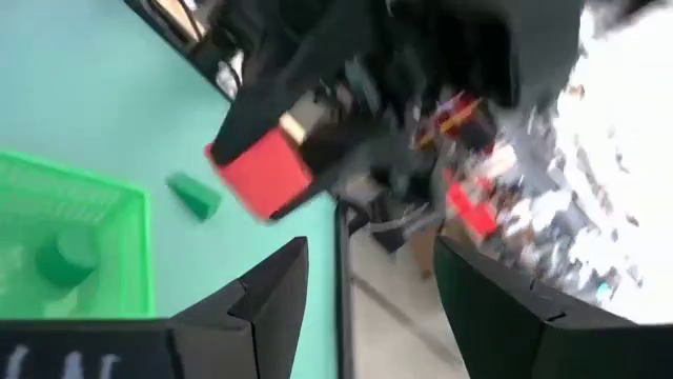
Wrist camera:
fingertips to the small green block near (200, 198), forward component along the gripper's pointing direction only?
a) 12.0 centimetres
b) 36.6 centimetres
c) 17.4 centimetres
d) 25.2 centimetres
d)
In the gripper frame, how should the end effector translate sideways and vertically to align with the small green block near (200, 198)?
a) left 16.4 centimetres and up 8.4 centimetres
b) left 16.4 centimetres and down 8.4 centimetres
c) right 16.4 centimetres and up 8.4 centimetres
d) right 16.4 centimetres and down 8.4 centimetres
b)
